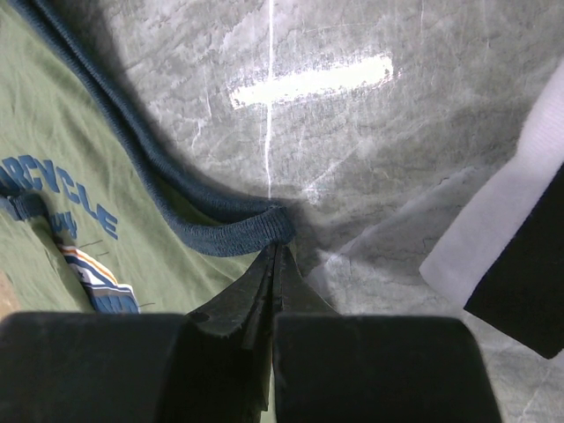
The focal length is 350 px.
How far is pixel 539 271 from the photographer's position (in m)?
0.069

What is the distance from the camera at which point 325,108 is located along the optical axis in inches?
5.07

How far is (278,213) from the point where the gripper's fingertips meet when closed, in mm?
17

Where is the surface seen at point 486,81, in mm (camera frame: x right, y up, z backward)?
(58, 38, -102)

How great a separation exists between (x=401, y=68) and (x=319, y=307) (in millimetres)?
80

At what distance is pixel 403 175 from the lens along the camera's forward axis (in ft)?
0.409

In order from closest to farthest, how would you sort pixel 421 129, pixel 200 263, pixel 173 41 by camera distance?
pixel 421 129
pixel 173 41
pixel 200 263

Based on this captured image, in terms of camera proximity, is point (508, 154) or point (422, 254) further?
point (422, 254)

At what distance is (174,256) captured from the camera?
0.199 metres

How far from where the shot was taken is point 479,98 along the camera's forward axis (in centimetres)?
10.4

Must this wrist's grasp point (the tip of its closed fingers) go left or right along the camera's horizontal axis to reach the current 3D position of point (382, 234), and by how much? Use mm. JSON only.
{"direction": "right", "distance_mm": 42}

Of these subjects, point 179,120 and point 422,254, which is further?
point 179,120

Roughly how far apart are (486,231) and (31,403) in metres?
0.080

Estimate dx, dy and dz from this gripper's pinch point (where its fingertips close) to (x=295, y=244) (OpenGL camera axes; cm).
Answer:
(0.8, 0.2, -1.1)

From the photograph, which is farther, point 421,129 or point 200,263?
point 200,263

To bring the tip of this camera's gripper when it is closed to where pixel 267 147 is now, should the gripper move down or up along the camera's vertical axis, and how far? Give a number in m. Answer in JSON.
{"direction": "up", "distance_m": 0.045}

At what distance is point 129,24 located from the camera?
0.158 m

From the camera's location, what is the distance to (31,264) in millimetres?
295

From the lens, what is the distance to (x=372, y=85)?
0.386 ft

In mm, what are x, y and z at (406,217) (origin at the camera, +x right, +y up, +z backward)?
(44, -3, -130)

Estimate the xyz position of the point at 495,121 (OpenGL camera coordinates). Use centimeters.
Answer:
(6.3, 2.7, -10.5)

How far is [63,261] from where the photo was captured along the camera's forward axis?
10.21 inches

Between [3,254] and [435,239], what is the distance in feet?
1.207

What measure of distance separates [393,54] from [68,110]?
0.178 meters

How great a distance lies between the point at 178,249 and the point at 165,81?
90 millimetres

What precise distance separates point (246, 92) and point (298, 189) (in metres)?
0.045

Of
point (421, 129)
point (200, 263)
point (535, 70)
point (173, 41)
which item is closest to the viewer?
point (535, 70)
